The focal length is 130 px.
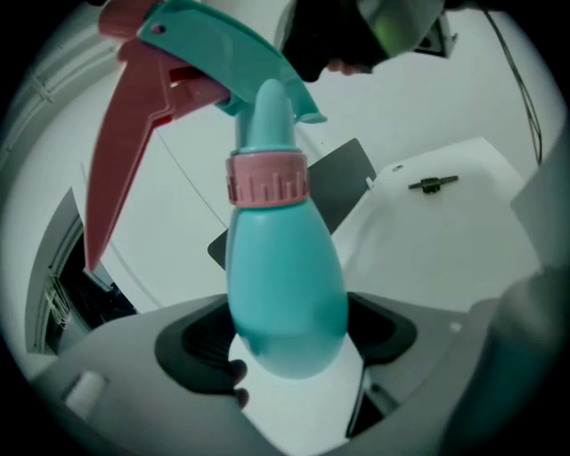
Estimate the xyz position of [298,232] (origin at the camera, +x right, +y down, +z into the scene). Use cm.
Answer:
(0.6, 0.3, 6.6)

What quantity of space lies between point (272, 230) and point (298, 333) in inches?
2.31

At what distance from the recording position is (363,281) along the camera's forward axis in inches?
9.87

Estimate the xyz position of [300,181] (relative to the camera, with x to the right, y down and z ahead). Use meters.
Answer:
(0.007, -0.023, 0.066)

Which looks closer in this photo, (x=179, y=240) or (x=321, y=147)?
(x=179, y=240)

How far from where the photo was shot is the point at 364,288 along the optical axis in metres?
0.237

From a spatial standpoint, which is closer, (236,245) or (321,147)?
(236,245)

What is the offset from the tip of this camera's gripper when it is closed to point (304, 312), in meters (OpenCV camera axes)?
(0.001, -0.009, -0.047)

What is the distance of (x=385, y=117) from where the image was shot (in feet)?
1.648

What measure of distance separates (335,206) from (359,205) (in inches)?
5.25

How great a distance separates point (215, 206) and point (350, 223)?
55.3 cm

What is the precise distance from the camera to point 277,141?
0.058 meters

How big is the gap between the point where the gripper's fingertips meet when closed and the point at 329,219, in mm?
401

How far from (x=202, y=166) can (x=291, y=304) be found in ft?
2.194

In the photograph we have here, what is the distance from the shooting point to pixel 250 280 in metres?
0.064

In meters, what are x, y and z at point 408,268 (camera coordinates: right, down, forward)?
(0.230, 0.080, 0.198)

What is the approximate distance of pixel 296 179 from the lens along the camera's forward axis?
64 mm

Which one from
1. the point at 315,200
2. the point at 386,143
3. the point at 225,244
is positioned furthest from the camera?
the point at 386,143

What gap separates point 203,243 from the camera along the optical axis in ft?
1.656

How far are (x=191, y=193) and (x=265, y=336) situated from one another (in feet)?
2.025

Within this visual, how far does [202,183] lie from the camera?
1.690 ft

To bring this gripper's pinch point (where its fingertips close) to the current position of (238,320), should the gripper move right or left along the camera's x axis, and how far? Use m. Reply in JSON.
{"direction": "left", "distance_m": 0.039}

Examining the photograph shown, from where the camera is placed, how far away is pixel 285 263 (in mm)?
63

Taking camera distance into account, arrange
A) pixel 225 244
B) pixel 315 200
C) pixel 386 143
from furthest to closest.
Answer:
pixel 386 143 → pixel 315 200 → pixel 225 244

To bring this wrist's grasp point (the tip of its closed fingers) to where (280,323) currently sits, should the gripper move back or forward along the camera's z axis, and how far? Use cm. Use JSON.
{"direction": "back", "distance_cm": 4.8}

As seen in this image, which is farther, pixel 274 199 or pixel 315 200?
pixel 315 200

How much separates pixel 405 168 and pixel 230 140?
869 mm
